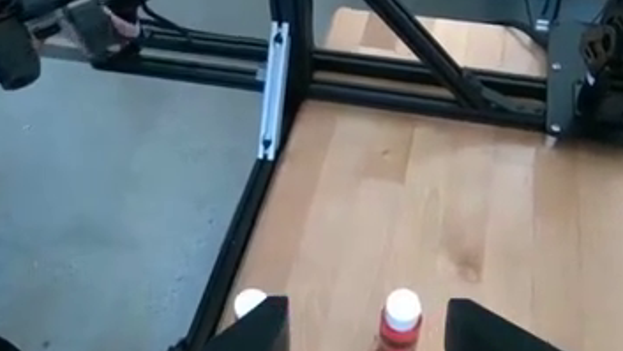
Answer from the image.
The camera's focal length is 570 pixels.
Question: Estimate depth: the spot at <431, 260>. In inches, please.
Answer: 22.5 in

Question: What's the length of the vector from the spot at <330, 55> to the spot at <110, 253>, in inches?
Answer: 42.7 in

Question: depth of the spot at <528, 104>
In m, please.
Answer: 0.675 m

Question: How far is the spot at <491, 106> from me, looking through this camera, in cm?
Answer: 67.0 cm

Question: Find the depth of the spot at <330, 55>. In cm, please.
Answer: 75.3 cm

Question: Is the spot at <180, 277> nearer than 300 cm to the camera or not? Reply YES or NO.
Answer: YES

